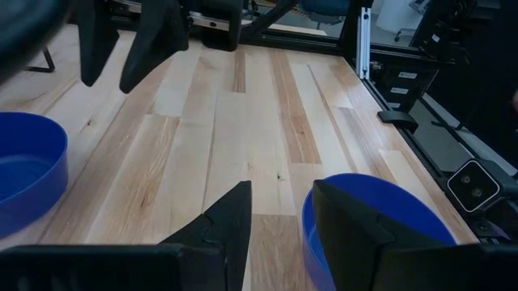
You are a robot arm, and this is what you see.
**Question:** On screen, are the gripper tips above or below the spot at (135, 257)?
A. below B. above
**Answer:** B.

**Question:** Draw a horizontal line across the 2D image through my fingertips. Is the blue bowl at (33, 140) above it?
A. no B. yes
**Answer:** B.

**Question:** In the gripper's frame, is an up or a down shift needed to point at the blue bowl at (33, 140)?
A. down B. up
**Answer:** A.

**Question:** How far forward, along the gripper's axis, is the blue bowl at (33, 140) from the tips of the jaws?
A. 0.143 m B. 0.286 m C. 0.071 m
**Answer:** A.

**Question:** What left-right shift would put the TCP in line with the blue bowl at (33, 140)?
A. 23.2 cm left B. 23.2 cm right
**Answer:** A.

